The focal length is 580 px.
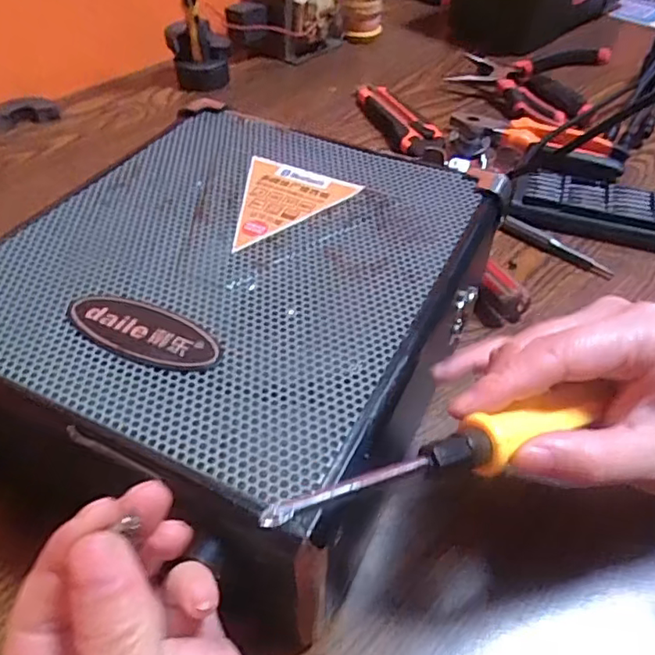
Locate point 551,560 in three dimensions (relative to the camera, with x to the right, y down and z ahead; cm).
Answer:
(10.8, 11.2, 27.7)

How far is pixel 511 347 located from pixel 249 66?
53.0cm

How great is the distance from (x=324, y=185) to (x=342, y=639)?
0.737ft

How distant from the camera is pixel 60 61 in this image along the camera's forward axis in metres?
0.649

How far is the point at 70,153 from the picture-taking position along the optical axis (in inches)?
20.39

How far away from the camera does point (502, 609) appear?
0.263 meters

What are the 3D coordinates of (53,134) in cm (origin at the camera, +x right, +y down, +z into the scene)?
(-25.3, -17.9, 53.7)

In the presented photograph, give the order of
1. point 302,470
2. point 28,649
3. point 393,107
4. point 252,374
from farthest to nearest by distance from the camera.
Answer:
point 393,107 → point 252,374 → point 302,470 → point 28,649

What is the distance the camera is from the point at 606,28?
0.716m

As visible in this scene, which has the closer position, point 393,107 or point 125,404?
point 125,404

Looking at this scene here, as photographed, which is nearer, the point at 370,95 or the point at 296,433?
the point at 296,433

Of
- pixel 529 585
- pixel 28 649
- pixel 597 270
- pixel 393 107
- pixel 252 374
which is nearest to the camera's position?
pixel 28 649

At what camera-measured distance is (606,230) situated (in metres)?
0.436

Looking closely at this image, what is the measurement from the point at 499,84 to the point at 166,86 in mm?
349

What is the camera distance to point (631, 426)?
0.202 m

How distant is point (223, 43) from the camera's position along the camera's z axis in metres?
0.617

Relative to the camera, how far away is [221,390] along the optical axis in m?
0.221

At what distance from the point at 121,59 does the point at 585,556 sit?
0.649 meters

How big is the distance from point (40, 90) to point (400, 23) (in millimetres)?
455

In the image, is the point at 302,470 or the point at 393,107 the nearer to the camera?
the point at 302,470

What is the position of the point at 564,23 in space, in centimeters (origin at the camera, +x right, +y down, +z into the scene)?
(30.2, -38.7, 72.1)

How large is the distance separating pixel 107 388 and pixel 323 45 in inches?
22.74

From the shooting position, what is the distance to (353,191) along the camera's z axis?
1.034 ft
